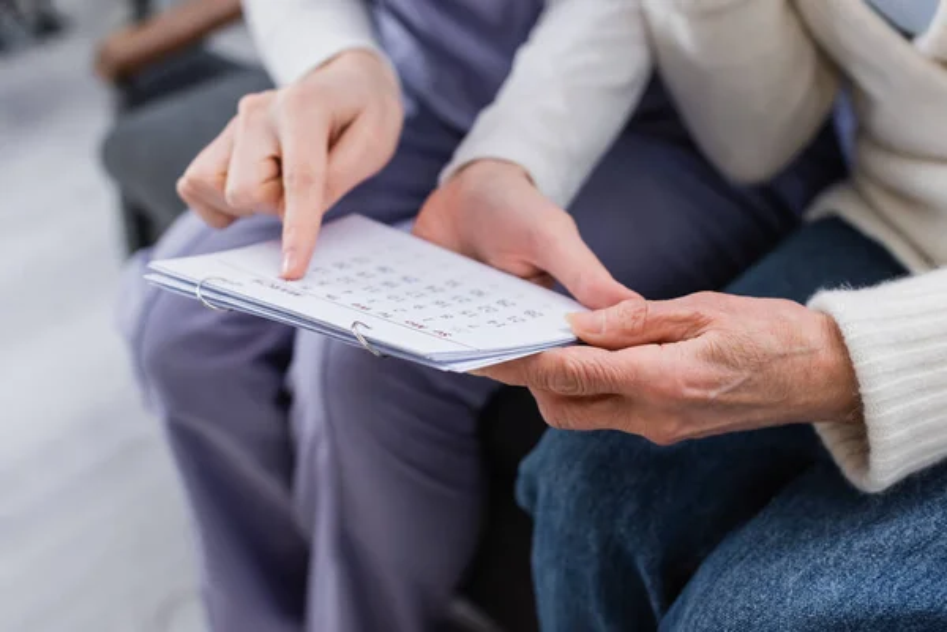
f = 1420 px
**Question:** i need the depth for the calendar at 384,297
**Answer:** The depth is 63.8 centimeters.

